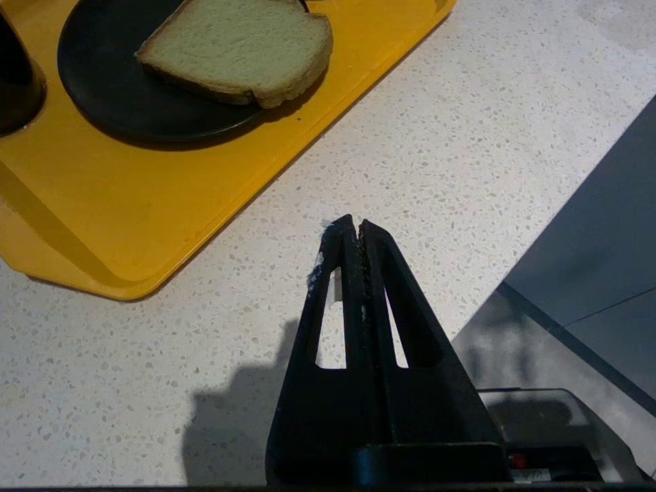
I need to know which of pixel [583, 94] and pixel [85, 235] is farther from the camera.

Pixel [583, 94].

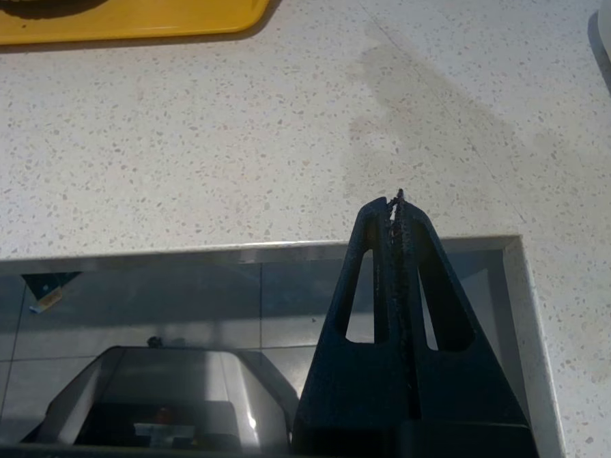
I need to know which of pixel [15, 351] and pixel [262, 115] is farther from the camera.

Pixel [15, 351].

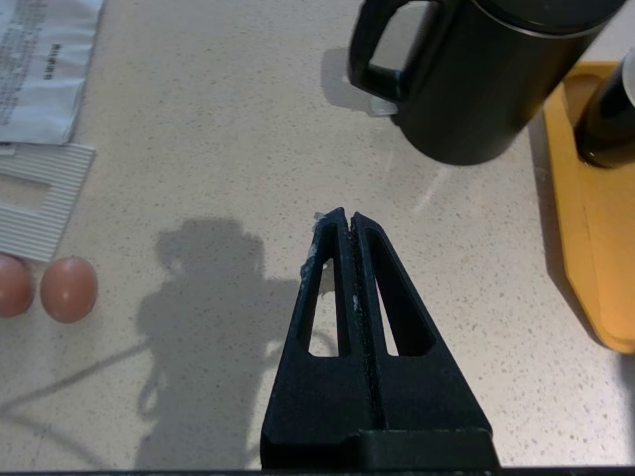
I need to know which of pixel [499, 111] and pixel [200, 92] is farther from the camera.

Pixel [200, 92].

